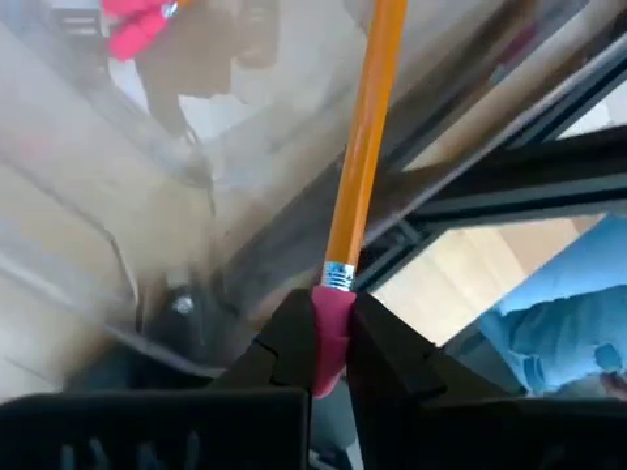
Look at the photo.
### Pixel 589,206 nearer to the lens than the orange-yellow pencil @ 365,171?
no

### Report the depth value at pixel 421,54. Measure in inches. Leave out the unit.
8.4

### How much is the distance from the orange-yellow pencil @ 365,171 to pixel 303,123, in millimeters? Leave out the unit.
125

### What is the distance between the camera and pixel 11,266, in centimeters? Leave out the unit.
20.4

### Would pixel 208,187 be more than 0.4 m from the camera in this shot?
no

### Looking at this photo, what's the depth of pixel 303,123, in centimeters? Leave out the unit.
21.3

